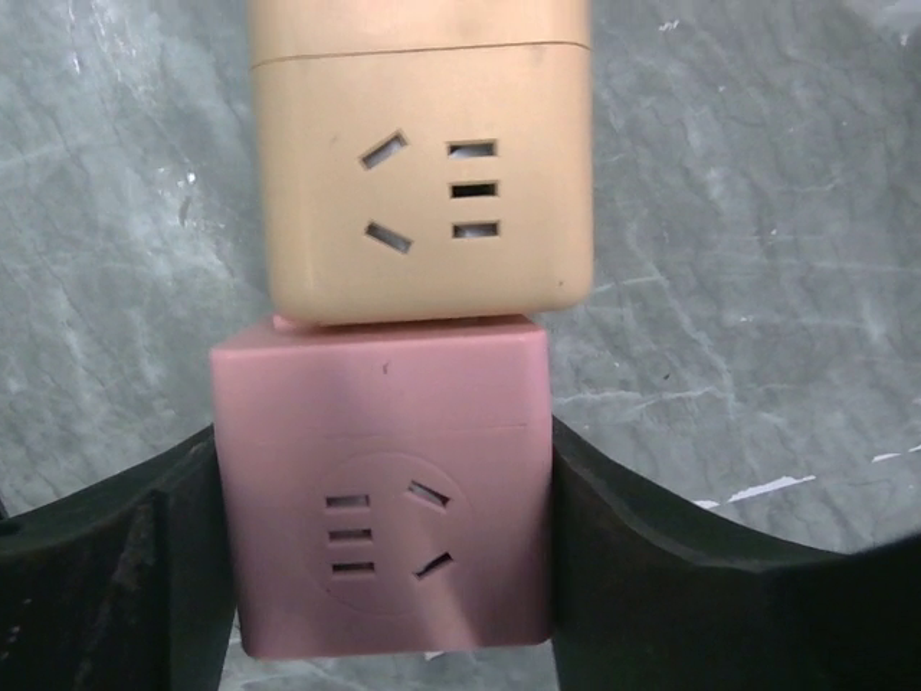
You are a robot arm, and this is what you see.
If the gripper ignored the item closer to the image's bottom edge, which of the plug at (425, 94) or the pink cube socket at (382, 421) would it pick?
the plug
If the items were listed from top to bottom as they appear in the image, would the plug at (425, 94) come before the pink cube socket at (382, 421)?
yes
